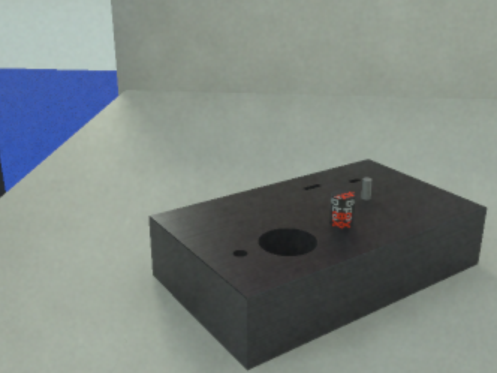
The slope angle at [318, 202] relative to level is 0 degrees.
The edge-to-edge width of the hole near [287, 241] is 37 mm.
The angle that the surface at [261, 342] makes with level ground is 90 degrees.
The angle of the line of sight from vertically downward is 67 degrees.
